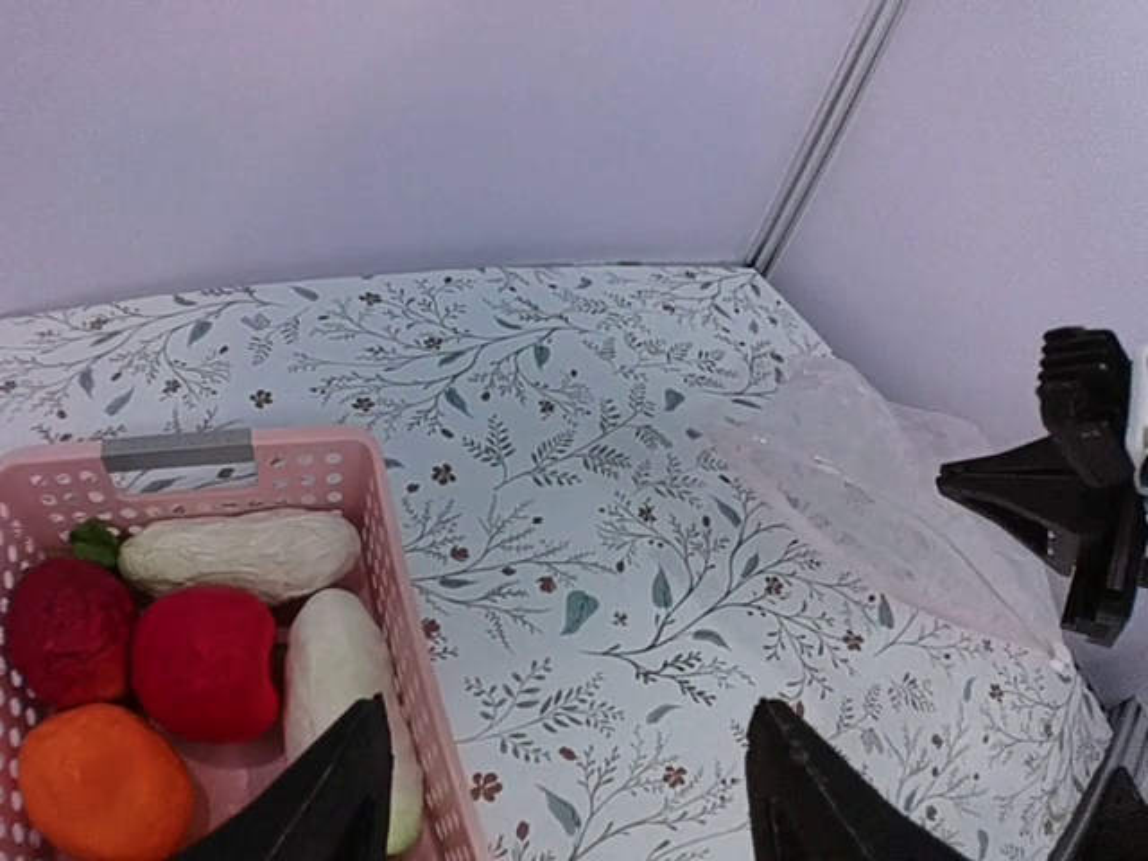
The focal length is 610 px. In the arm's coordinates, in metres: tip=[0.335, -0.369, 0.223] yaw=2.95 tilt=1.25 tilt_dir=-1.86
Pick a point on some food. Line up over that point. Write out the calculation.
Food: pixel (207, 662)
Where the gripper would land: (454, 825)
Gap right in the picture ≈ -0.108 m
Gap up in the picture ≈ 0.046 m
Picture right, in the arm's axes = (cos(yaw), sin(yaw)) = (cos(2.95), sin(2.95)) = (-0.982, 0.190)
Picture up, in the arm's axes = (-sin(yaw), cos(yaw)) = (-0.190, -0.982)
Move = gap right × picture right + gap up × picture up = -0.108 × (-0.982, 0.190) + 0.046 × (-0.190, -0.982) = (0.097, -0.066) m
Target = tip + move = (0.335, -0.369) + (0.097, -0.066) = (0.432, -0.435) m
Length of the move = √(0.097² + (-0.066)²) = 0.117 m
Lined up before moving (within 0.02 m)? 0.117 ≥ 0.02, so no
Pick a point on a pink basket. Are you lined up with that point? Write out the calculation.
Pink basket: pixel (234, 460)
Where the gripper would land: (454, 825)
Gap right in the picture ≈ -0.129 m
Gap up in the picture ≈ 0.148 m
Picture right, in the arm's axes = (cos(yaw), sin(yaw)) = (cos(2.95), sin(2.95)) = (-0.982, 0.190)
Picture up, in the arm's axes = (-sin(yaw), cos(yaw)) = (-0.190, -0.982)
Move = gap right × picture right + gap up × picture up = -0.129 × (-0.982, 0.190) + 0.148 × (-0.190, -0.982) = (0.099, -0.170) m
Target = tip + move = (0.335, -0.369) + (0.099, -0.170) = (0.434, -0.539) m
Length of the move = √(0.099² + (-0.170)²) = 0.197 m
Lined up (within 0.02 m)? 0.197 ≥ 0.02, so no
